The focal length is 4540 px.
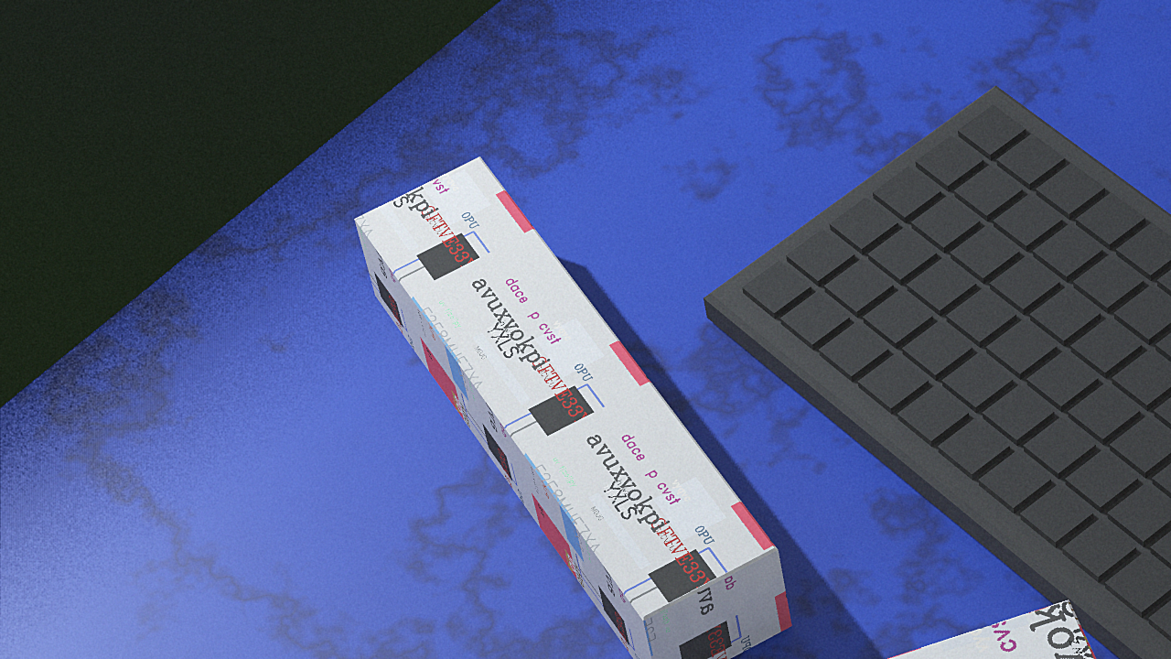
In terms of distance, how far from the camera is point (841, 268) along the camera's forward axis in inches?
58.40

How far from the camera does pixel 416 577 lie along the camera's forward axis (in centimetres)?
144.5

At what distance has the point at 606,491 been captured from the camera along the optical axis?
55.28 inches

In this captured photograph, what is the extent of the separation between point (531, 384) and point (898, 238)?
13.7 cm

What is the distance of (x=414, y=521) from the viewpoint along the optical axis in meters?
1.460

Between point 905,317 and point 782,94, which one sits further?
point 782,94

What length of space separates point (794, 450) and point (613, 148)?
0.151m

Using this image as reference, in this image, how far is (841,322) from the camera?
4.809 feet

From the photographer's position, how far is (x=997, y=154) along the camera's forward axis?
150.6 centimetres

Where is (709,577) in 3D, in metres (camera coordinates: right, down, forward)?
(0.038, 0.075, 1.377)

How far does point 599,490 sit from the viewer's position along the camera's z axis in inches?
55.31

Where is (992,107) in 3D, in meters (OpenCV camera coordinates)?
(0.136, -0.074, 1.517)

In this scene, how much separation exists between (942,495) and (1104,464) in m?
0.051

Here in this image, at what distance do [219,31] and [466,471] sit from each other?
2.036 ft

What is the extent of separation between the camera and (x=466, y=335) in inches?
57.23

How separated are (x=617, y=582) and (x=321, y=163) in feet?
0.823

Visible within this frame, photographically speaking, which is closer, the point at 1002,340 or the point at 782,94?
the point at 1002,340

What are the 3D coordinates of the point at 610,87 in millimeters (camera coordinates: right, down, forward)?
(9, -84, 1572)

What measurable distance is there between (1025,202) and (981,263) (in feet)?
0.095

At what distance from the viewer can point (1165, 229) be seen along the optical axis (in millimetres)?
1476
